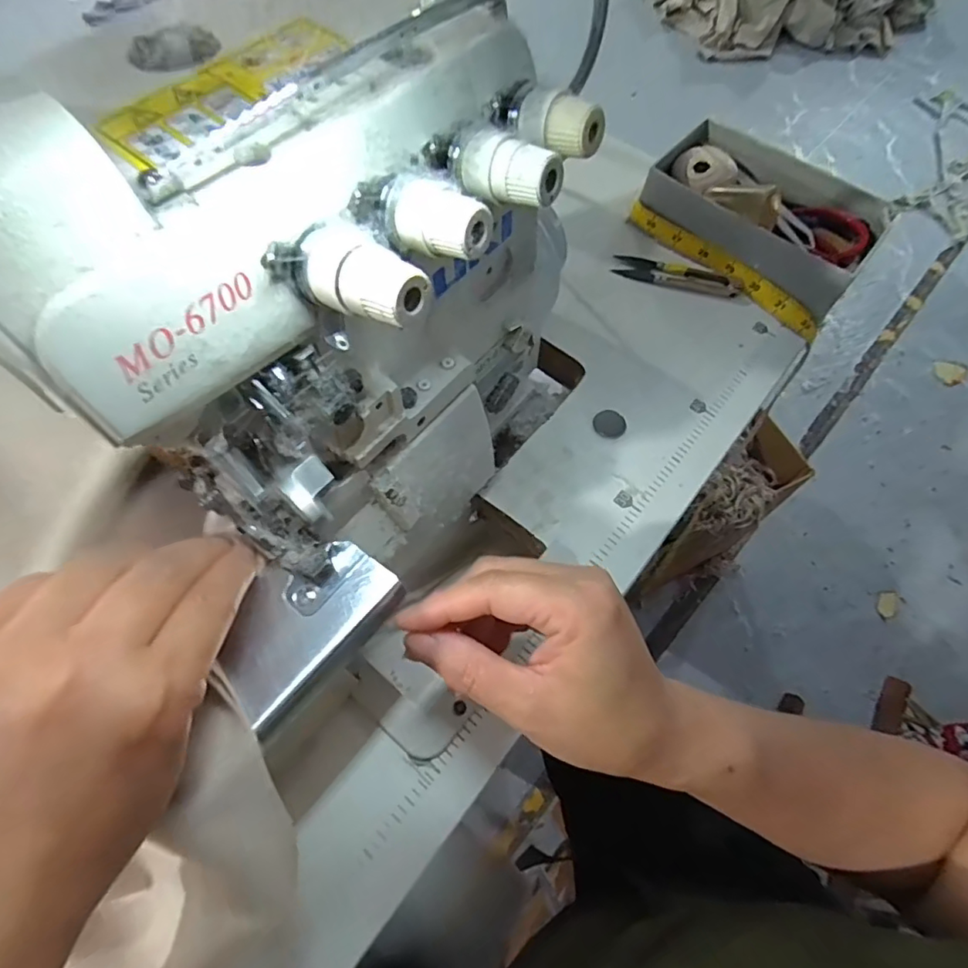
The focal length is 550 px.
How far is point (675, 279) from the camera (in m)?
0.451
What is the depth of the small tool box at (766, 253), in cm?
45.6
